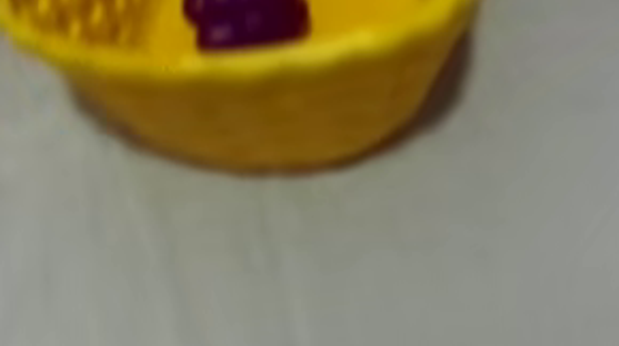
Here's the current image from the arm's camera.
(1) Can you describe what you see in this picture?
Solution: A yellow basket with a shiny purple object inside it sits on a plain grayish surface, and the view is rather blurry.
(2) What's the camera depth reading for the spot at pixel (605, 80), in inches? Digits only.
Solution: 14.0
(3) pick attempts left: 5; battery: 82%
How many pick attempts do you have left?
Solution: 5 pick attempts
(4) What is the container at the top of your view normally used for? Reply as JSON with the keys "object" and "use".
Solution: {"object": "basket", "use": "holding or carrying things"}
